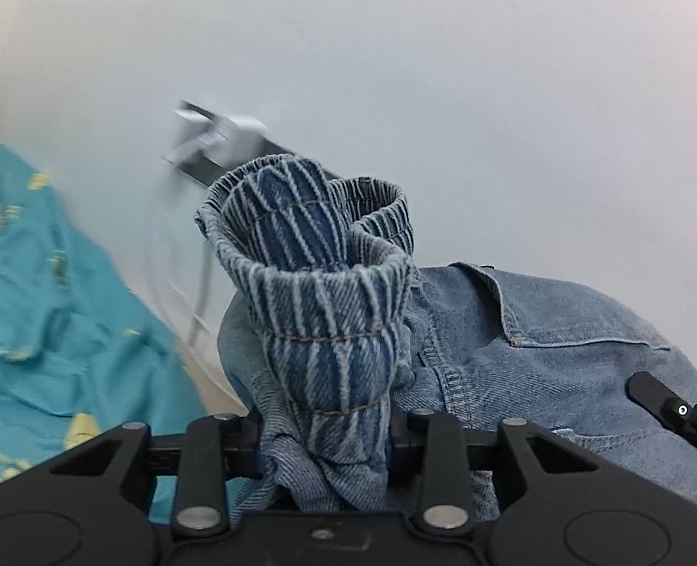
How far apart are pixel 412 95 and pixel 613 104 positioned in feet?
0.603

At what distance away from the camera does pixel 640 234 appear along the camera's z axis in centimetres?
29.9

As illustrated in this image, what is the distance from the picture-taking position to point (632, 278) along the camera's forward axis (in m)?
0.310

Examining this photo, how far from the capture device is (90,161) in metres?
0.561

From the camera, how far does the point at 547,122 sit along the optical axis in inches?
12.26

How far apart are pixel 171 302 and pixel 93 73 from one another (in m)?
0.408

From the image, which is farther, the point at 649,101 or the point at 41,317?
the point at 41,317

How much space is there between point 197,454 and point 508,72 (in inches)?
14.38

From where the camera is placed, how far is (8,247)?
0.373 m

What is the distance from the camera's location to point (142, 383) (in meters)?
0.314

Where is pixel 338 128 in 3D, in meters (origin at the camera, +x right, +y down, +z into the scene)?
(-0.008, -0.151, 0.388)

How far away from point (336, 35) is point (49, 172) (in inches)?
24.21

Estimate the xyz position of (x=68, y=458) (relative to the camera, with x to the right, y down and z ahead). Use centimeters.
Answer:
(-6.0, 3.8, 6.9)

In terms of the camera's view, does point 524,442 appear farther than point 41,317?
No

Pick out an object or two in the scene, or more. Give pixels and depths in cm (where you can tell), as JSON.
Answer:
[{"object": "white wall", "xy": [427, 53], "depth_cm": 33.7}, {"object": "teal bedsheet", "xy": [5, 350], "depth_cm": 28.2}, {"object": "denim garment", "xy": [567, 327]}]

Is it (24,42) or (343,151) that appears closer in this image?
(343,151)

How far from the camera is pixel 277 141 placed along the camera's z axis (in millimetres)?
413

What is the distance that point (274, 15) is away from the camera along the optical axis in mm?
383
